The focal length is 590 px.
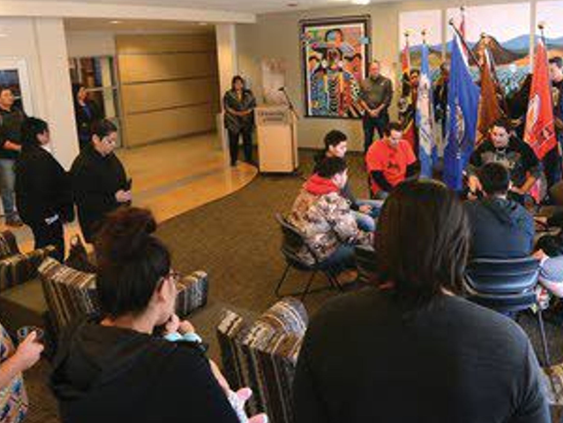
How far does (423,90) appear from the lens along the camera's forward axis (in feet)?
21.7

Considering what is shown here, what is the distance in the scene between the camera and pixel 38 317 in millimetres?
3600

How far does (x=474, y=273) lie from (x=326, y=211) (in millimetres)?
1243

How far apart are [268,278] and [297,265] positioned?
87 centimetres

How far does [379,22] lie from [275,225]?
18.0ft

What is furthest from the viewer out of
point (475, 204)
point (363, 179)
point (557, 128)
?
point (363, 179)

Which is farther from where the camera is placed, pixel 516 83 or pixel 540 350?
pixel 516 83

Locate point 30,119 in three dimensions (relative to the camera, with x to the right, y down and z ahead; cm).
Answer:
(-197, -72, 451)

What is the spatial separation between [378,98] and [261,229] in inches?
153

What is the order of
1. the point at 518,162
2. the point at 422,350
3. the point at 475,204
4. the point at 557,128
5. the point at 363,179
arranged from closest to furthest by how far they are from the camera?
the point at 422,350 < the point at 475,204 < the point at 518,162 < the point at 557,128 < the point at 363,179

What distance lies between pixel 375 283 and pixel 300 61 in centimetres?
1061

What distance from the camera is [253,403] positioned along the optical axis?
270 cm

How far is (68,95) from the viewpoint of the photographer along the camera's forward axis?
26.4 feet

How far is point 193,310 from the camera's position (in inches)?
136

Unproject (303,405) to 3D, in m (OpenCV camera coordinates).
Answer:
(0.05, 0.42, 1.31)

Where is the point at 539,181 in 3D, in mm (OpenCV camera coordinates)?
(2463, -289, 5734)

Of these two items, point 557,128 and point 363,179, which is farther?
point 363,179

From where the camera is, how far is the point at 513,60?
32.1ft

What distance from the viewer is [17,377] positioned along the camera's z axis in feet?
6.58

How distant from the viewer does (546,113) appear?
19.3 feet

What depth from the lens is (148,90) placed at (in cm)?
1351

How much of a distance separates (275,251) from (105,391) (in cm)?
473
